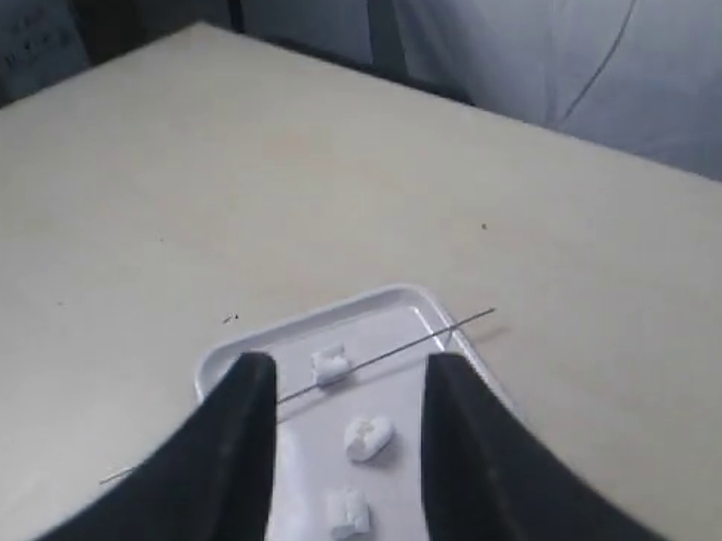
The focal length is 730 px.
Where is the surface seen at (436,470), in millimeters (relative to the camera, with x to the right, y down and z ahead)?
(11, 28, 107)

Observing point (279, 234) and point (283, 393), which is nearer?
point (283, 393)

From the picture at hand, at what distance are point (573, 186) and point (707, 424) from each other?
0.280m

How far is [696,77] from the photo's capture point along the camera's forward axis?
2.437 ft

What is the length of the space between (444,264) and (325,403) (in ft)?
0.571

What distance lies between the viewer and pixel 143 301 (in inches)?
24.31

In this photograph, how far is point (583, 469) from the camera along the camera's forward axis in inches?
18.50

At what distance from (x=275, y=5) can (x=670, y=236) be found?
904 mm

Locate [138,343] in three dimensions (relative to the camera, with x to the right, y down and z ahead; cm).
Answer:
(-17.5, 5.7, 58.1)

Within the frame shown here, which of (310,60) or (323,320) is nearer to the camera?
(323,320)

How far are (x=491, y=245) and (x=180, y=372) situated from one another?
0.282 meters

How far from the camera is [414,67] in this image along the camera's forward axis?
3.588ft

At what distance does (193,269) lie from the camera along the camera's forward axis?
0.647 meters

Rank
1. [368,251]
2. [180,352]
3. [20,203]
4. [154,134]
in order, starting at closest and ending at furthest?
1. [180,352]
2. [368,251]
3. [20,203]
4. [154,134]

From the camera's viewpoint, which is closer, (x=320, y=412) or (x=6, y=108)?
(x=320, y=412)

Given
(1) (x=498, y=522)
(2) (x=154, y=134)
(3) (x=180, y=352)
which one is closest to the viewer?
(1) (x=498, y=522)

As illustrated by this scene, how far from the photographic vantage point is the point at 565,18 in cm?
82.5

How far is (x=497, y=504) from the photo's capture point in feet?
0.254

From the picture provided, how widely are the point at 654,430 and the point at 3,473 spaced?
427 mm

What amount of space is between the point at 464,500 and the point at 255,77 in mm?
907

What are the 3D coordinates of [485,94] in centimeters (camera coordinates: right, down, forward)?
(17.3, -24.5, 99.9)

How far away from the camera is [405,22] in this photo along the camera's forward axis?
1053 millimetres

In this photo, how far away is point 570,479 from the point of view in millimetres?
85
